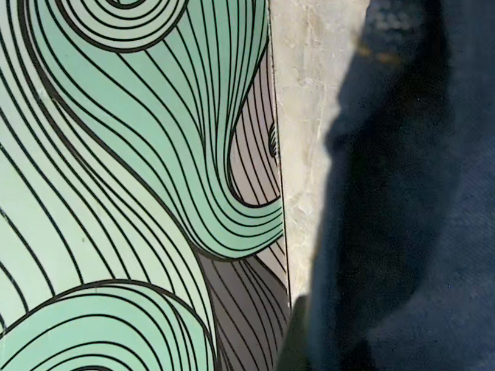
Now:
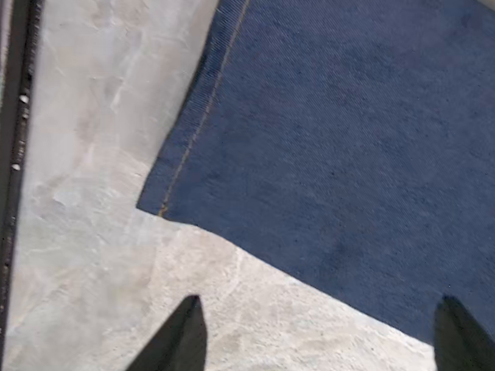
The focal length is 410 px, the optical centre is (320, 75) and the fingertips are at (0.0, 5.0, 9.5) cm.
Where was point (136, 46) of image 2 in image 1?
[322, 95]
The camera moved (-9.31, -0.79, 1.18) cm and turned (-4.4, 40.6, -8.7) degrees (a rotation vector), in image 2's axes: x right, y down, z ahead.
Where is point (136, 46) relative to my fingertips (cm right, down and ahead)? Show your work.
Same point in image 1: (322, 95)
Lens distortion: small
Corrected for the turn = (322, 95) rotated by (4.4, -40.6, 8.7) degrees = (-28, 36)
Shift in x = -28 - 136 = -164 px
Pixels from centre = -28 - 320 = -348 px
Depth = (focal length * move right - pixels from centre * move ahead) / shift = (410 * (-9.31) - (-348) * 1.18) / (-164) = (-3817.1 - (-410.64)) / (-164) = -3406.46 / (-164) = 20.8 cm
Right of the camera = (x - centre x) * depth / focal length = (136 - 320) * 20.8 / 410 = -9.3 cm
Down from the camera = (y - centre y) * depth / focal length = (46 - 75) * 20.8 / 410 = -1.5 cm
From the fingertips = (right, down, depth) - fingertips = (-9.3, -1.5, 20.8) - (0.0, 5.0, 9.5) = (-9.3, -6.5, 11.3) cm
Would closing now pinch that exact spot? no
